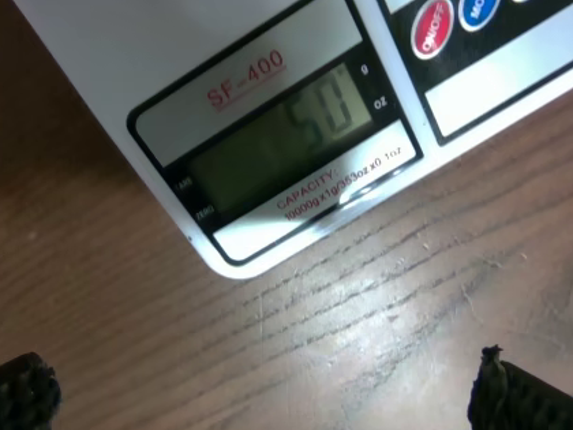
Is the gripper pointing at the display tightly enough, meaning within 3 cm? Return a boolean.
Answer:
false
Is the gripper pointing at the white rounded-rectangular digital scale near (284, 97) tightly enough, meaning within 3 cm? Return a boolean.
Answer:
false
camera to the display distance pls
I need it in cm.
Answer:
12.6 cm
Please estimate how far the white rounded-rectangular digital scale lies ahead of the gripper tips along its pointing axis. I need it in cm.
Answer:
5.5 cm
